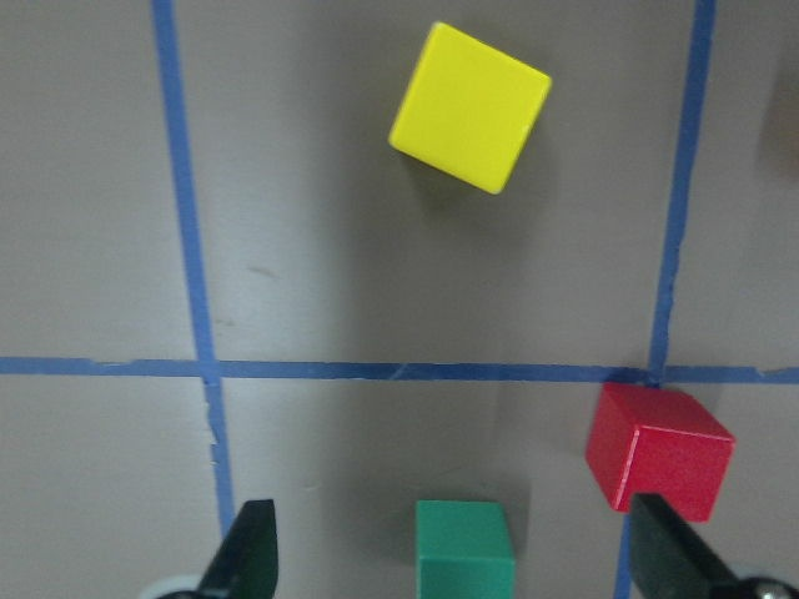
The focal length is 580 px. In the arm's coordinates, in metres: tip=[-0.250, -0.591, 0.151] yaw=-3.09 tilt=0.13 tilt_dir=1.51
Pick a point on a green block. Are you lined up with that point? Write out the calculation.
Green block: at (465, 554)
Going straight down, the gripper lands at: (431, 339)
Gap right in the image ≈ 0.015 m
Gap up in the image ≈ -0.102 m
Image right, in the arm's axes = (cos(yaw), sin(yaw)) = (cos(-3.09), sin(-3.09)) = (-0.999, -0.052)
Image up, in the arm's axes = (-sin(yaw), cos(yaw)) = (0.052, -0.999)
Move = gap right * image right + gap up * image up = 0.015 * (-0.999, -0.052) + (-0.102) * (0.052, -0.999) = (-0.020, 0.101) m
New position = tip + move = (-0.250, -0.591) + (-0.020, 0.101) = (-0.270, -0.490) m
Length of the move = sqrt((-0.020)^2 + 0.101^2) = 0.103 m
Lined up (within 0.02 m)? 0.103 >= 0.02, so no
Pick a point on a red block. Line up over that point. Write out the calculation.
Red block: at (656, 442)
Going straight down, the gripper lands at: (431, 339)
Gap right in the image ≈ 0.104 m
Gap up in the image ≈ -0.037 m
Image right, in the arm's axes = (cos(yaw), sin(yaw)) = (cos(-3.09), sin(-3.09)) = (-0.999, -0.052)
Image up, in the arm's axes = (-sin(yaw), cos(yaw)) = (0.052, -0.999)
Move = gap right * image right + gap up * image up = 0.104 * (-0.999, -0.052) + (-0.037) * (0.052, -0.999) = (-0.106, 0.032) m
New position = tip + move = (-0.250, -0.591) + (-0.106, 0.032) = (-0.356, -0.559) m
Length of the move = sqrt((-0.106)^2 + 0.032^2) = 0.111 m
Already lined up (within 0.02 m)? 0.111 >= 0.02, so no
